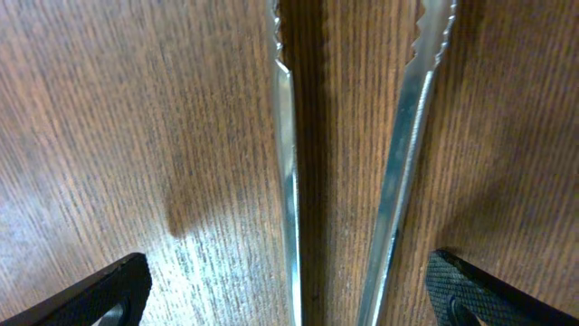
From the viewpoint of this photo, the surface at (128, 258) is 8.6 centimetres away.
When the surface at (280, 270) and the surface at (117, 269) are compared by distance to the camera, the closer is the surface at (117, 269).
From the surface at (117, 269) to the surface at (410, 159) it is 8.9 centimetres.
The photo places the surface at (410, 159) at a depth of 8.7 centimetres.
The surface at (280, 270) and the surface at (223, 216) are 2.9 centimetres apart.
The estimated depth of the surface at (275, 196) from the camera is 9.5 centimetres.
